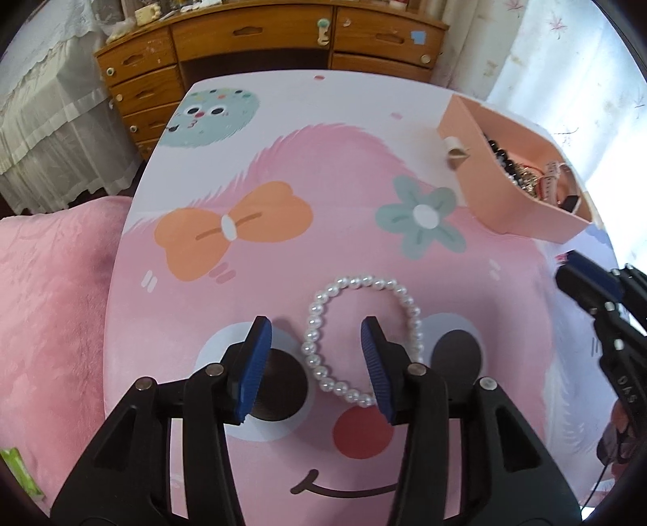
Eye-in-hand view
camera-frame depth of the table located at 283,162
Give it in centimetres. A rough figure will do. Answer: About 19 cm.
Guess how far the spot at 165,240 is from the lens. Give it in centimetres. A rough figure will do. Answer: About 15 cm.
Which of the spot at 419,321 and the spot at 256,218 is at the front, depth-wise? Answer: The spot at 419,321.
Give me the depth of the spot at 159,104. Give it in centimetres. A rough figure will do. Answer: About 67 cm.
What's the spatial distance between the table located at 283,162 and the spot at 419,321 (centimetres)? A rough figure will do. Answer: About 15 cm.
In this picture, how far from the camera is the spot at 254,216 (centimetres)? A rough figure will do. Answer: About 16 cm.
